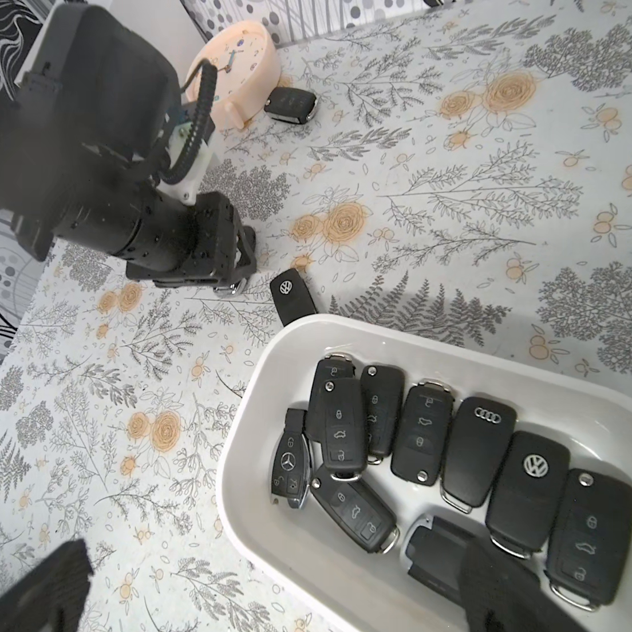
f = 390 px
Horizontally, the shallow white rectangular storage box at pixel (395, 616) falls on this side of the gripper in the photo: right
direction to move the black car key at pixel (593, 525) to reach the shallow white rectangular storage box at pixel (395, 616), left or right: left
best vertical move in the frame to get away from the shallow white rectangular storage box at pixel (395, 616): up
